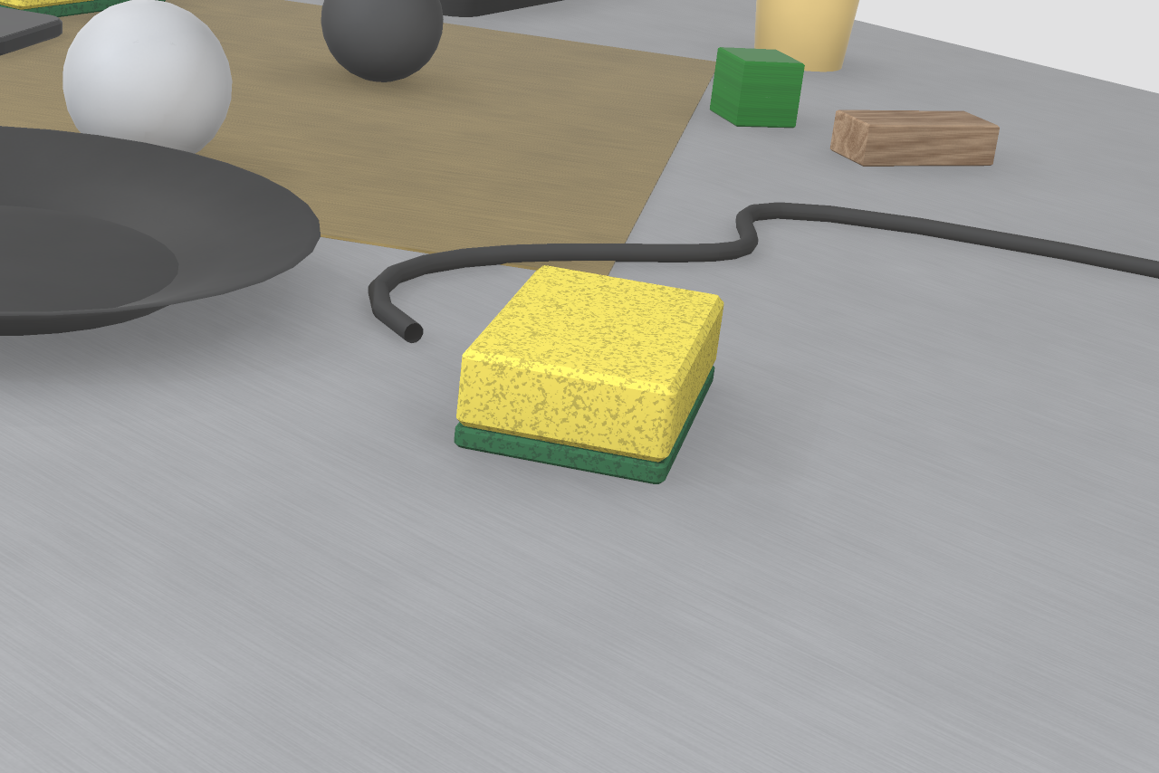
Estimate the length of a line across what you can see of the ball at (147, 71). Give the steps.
Actual span: about 6.0 cm
Endpoints: (66, 56), (231, 87)
Span in the image = sqrt((231 - 66)^2 + (87 - 56)^2) = 168 px
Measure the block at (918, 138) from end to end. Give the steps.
Actual span: about 7.7 cm
Endpoints: (831, 137), (997, 139)
Span in the image = sqrt((997 - 831)^2 + (139 - 137)^2) = 166 px
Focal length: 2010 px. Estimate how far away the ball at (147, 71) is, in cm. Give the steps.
Distance from the camera = focal length * actual span / span in the image = 2010 * 6.0 / 168 = 71.8 cm
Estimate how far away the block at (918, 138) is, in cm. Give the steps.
Distance from the camera = focal length * actual span / span in the image = 2010 * 7.7 / 166 = 93.2 cm
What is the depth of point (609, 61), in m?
1.058
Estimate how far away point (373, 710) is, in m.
0.405
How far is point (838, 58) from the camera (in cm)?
110.6
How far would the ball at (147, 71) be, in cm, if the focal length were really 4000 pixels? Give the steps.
Distance from the camera = focal length * actual span / span in the image = 4000 * 6.0 / 168 = 142.9 cm
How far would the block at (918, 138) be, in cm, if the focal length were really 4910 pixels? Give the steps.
Distance from the camera = focal length * actual span / span in the image = 4910 * 7.7 / 166 = 227.8 cm
